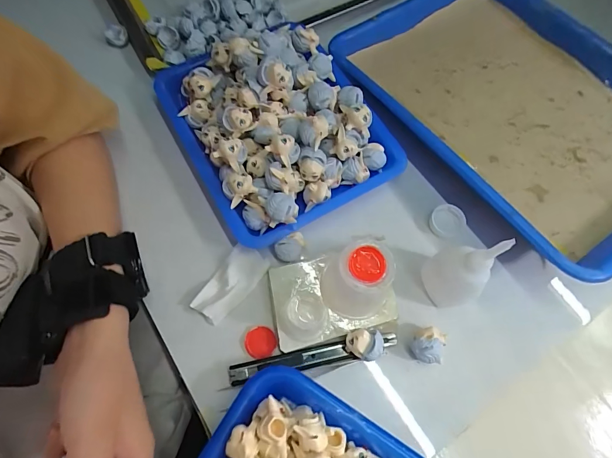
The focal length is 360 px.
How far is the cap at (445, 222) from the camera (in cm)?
32.9
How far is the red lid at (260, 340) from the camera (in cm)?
28.9
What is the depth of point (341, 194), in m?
0.297
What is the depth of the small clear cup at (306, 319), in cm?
27.4
